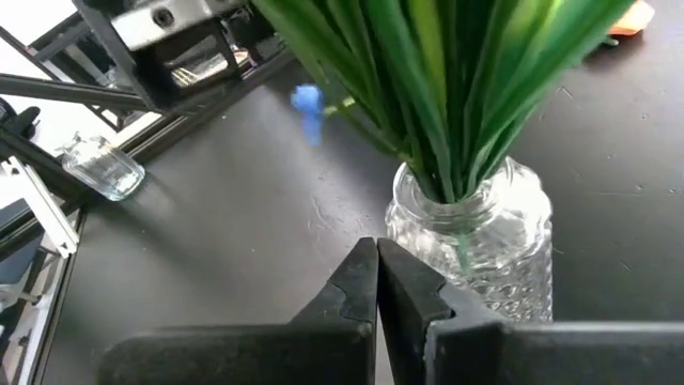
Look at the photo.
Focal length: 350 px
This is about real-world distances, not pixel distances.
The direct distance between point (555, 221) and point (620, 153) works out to 3 inches.
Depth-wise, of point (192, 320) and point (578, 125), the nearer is point (578, 125).
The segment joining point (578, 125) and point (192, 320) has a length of 13 inches.
